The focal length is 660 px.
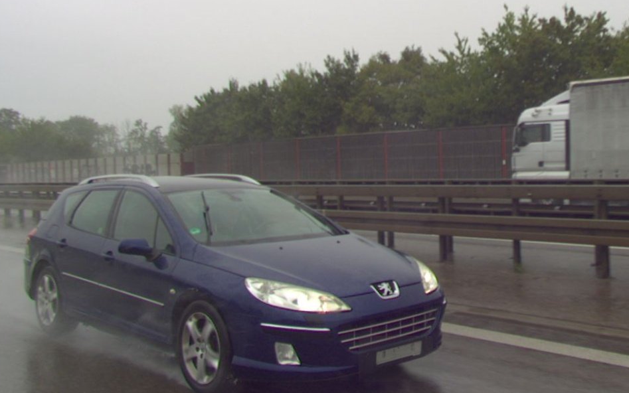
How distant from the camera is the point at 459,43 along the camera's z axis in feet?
117

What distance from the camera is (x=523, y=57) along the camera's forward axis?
3094cm

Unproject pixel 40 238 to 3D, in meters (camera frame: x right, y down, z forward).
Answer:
(-2.55, 0.38, 6.72)

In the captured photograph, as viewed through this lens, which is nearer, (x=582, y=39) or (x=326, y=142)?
(x=582, y=39)

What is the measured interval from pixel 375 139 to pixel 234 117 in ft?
47.3

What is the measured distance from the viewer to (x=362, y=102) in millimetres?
42146

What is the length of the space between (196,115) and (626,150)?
41.5 meters

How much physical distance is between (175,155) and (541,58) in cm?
3420

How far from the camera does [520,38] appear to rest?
32.3 m

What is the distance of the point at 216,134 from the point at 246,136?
24.3 feet

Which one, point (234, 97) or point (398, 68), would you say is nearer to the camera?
point (398, 68)

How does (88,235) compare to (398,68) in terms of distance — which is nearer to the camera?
(88,235)

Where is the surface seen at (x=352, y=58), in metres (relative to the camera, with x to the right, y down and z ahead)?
(2.54, -8.90, 43.73)

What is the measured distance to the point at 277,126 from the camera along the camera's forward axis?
46667mm

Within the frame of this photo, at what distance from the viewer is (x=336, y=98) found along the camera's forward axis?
141 feet

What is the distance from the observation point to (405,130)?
132ft

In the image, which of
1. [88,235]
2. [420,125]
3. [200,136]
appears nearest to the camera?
[88,235]

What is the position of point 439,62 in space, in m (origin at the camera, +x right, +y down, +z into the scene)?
(6.95, -7.30, 36.06)

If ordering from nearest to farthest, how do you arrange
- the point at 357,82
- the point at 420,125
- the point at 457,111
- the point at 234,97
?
the point at 457,111 → the point at 420,125 → the point at 357,82 → the point at 234,97

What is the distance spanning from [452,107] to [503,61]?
452 centimetres

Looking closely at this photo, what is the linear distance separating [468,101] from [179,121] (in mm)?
29946

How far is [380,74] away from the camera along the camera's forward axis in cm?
4343

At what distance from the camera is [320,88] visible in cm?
4409
